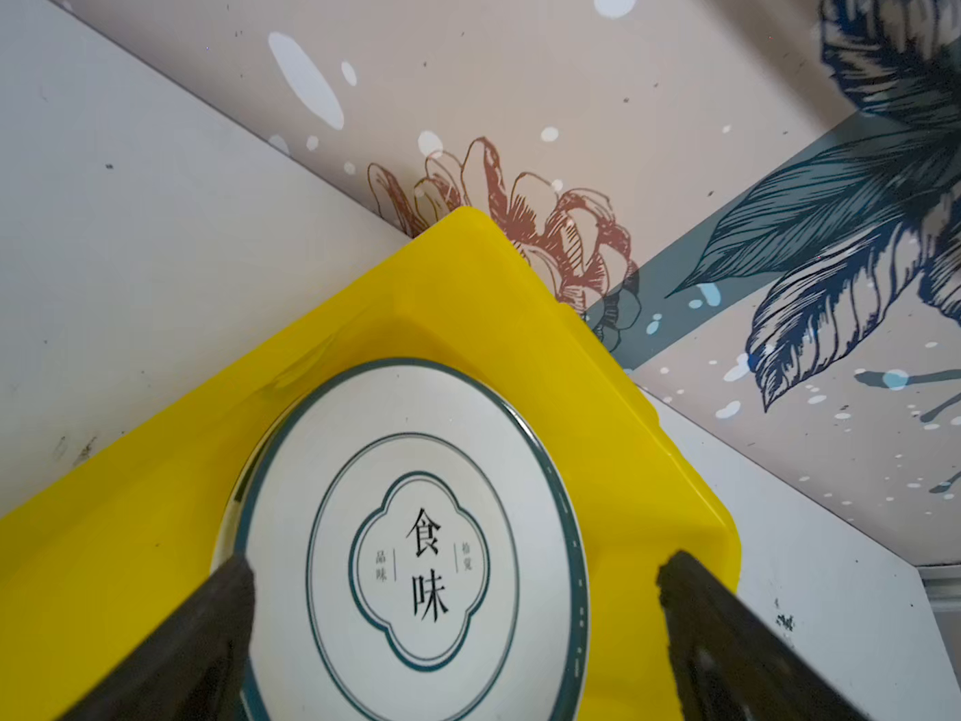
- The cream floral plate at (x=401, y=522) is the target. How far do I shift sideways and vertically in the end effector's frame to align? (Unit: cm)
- left 2.6 cm and down 9.3 cm
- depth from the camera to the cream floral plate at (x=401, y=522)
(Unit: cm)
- 21.8 cm
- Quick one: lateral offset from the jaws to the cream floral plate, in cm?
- left 2.6 cm
